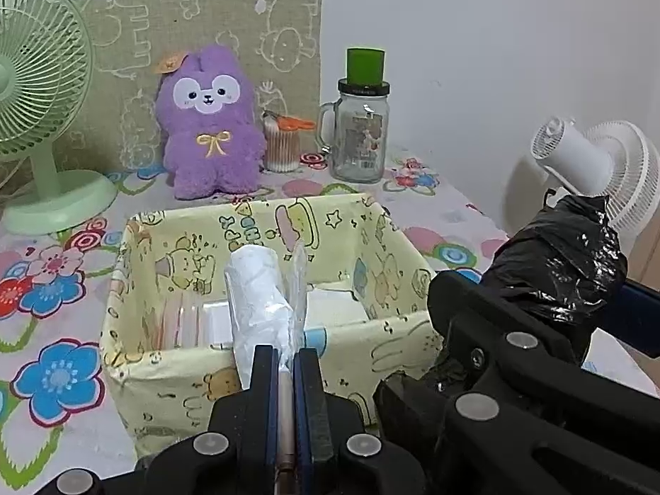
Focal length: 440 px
the purple plush toy width - 12.3cm
the yellow cartoon-print box vs the white fan nearer - the yellow cartoon-print box
the purple plush toy at <214, 147> to the yellow cartoon-print box at <163, 394> straight line - 39.9cm
the purple plush toy depth value - 54.9cm
